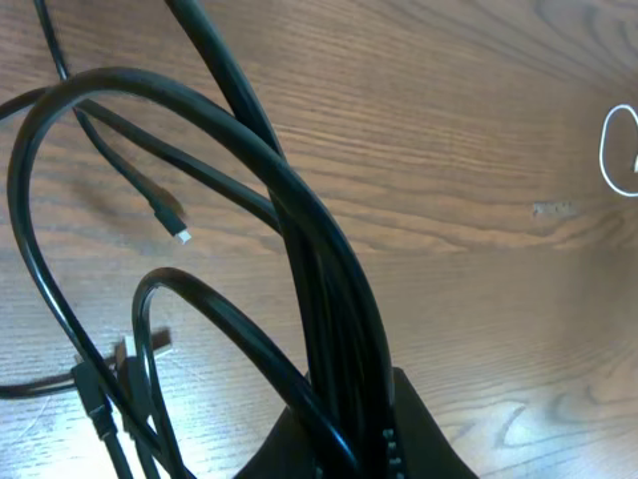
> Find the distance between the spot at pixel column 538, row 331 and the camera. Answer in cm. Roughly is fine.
48
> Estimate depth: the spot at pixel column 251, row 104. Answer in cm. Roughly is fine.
8
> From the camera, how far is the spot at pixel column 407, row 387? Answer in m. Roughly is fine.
0.08
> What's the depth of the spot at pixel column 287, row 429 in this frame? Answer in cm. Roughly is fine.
7
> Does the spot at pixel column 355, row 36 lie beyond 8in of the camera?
yes
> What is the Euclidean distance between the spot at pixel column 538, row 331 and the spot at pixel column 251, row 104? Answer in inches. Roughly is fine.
19
